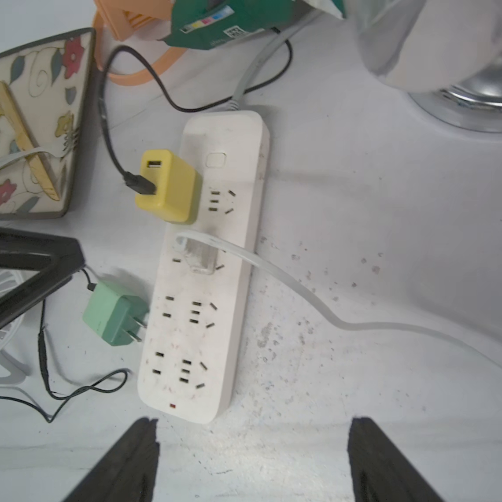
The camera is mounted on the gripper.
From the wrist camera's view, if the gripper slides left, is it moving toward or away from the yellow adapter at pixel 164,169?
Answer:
Toward.
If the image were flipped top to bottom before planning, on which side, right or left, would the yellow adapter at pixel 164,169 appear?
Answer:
Left.
